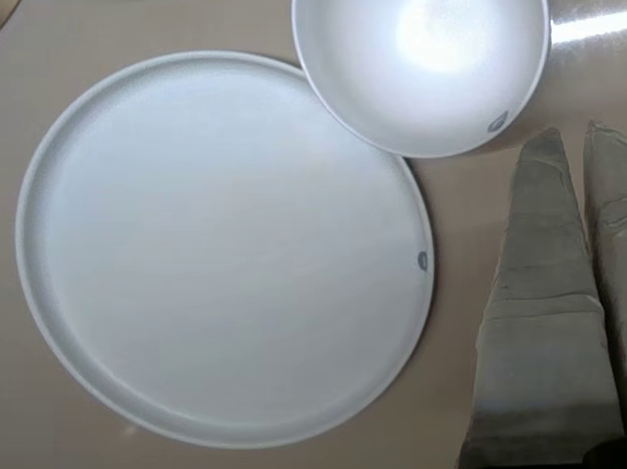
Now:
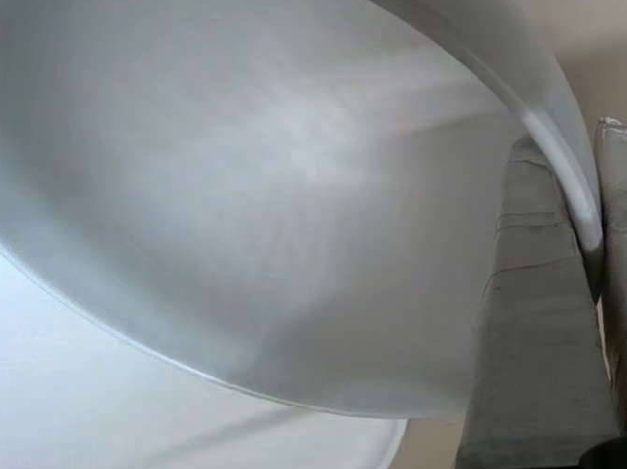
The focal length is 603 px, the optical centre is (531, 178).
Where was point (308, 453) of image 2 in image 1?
[345, 356]
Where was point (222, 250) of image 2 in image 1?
[349, 100]
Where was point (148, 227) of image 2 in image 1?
[318, 75]
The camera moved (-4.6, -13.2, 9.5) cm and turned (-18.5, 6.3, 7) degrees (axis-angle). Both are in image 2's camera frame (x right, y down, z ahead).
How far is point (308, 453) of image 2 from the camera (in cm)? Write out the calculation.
In image 1: (345, 356)
Lens distortion: small
With the camera's turn undone = (345, 356) rotated by (18.5, -6.3, -7) degrees = (292, 184)
Parallax in y = 184 − 453 = -269 px
Pixels from centre = 184 − 178 = 6 px
Depth = (focal length × move down − pixels from centre × move ahead) / parallax = (603 × (-13.2) − 6 × 9.5) / (-269) = (-7959.6 − 57) / (-269) = -8016.6 / (-269) = 29.8 cm
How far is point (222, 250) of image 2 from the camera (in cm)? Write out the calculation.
In image 1: (349, 100)
Lens distortion: small
With the camera's turn undone = (349, 100) rotated by (18.5, -6.3, -7) degrees = (229, -91)
Parallax in y = -91 − 250 = -341 px
Pixels from centre = -91 − 178 = -269 px
Depth = (focal length × move down − pixels from centre × move ahead) / parallax = (603 × (-13.2) − (-269) × 9.5) / (-341) = (-7959.6 − (-2555.5)) / (-341) = -5404.1 / (-341) = 15.8 cm
